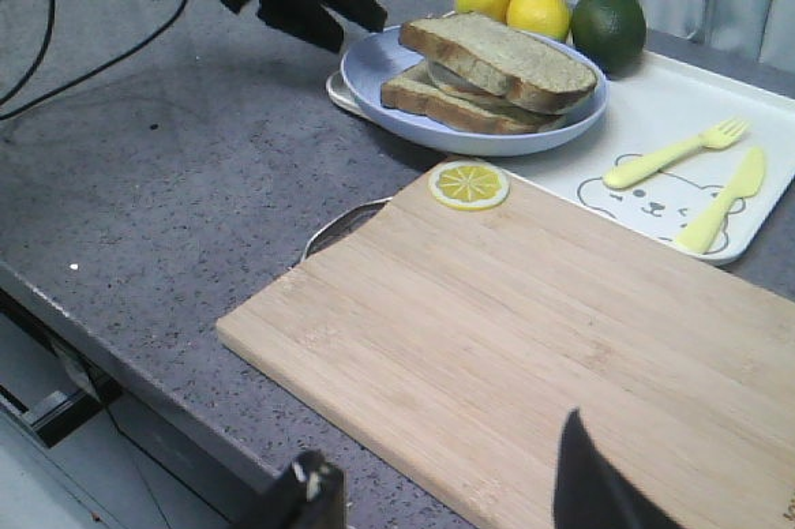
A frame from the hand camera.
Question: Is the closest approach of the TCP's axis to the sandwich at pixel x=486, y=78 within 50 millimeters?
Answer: No

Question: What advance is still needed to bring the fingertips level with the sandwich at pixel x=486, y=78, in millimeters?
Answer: About 436 millimeters.

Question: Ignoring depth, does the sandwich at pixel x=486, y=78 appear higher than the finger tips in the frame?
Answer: Yes.

